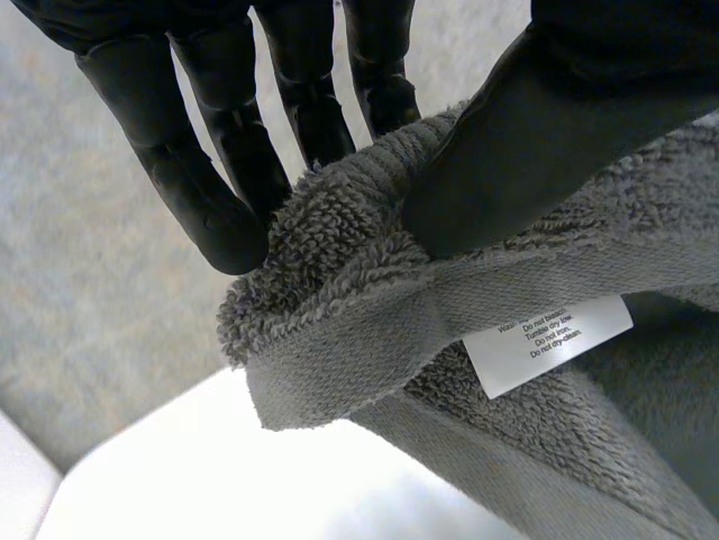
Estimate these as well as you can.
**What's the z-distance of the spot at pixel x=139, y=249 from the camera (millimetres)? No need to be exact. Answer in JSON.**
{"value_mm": 576}

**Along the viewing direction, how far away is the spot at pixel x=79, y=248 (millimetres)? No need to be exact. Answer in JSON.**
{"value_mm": 552}

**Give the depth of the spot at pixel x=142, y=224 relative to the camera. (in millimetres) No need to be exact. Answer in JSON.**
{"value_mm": 571}

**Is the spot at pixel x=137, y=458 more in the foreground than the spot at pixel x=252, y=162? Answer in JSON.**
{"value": false}

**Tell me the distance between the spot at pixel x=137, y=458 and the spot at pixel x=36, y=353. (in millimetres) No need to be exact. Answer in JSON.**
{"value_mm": 194}

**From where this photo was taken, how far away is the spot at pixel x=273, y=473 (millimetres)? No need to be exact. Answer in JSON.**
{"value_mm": 379}

